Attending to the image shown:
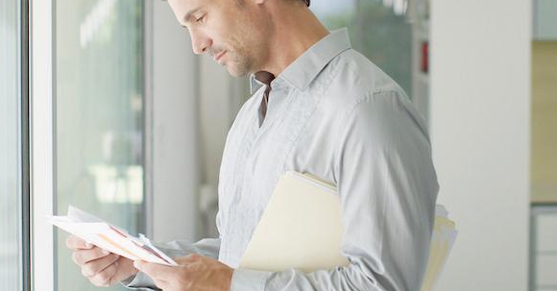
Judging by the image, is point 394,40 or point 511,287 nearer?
point 511,287

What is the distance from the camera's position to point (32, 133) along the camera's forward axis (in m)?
2.06

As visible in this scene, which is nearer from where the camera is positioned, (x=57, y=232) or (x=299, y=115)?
(x=299, y=115)

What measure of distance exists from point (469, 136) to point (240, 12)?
260 centimetres

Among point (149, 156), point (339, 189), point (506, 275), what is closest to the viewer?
point (339, 189)

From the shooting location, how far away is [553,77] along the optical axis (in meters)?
4.89

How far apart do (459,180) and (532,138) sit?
0.87 meters

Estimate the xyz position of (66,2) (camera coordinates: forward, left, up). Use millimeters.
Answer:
(2377, 437, 295)

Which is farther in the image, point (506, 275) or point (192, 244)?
point (506, 275)

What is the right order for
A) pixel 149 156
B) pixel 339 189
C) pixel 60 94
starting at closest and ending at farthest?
pixel 339 189 < pixel 60 94 < pixel 149 156

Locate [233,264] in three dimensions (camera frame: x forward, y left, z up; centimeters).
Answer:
(175, 7, -19)

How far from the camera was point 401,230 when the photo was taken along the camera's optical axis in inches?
58.2

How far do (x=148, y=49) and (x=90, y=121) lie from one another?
888 mm

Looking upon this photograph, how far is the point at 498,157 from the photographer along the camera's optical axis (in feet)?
13.6

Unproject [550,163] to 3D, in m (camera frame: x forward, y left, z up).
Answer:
(4.92, -1.20, -0.08)

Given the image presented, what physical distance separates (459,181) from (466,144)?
0.46ft

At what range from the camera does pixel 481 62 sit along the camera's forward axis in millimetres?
4127

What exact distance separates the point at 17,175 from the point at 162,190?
5.78ft

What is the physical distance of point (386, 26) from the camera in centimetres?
722

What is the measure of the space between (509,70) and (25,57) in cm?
249

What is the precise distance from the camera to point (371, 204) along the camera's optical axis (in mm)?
1481

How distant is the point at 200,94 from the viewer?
5.46 metres

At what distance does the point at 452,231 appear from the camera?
5.54 ft
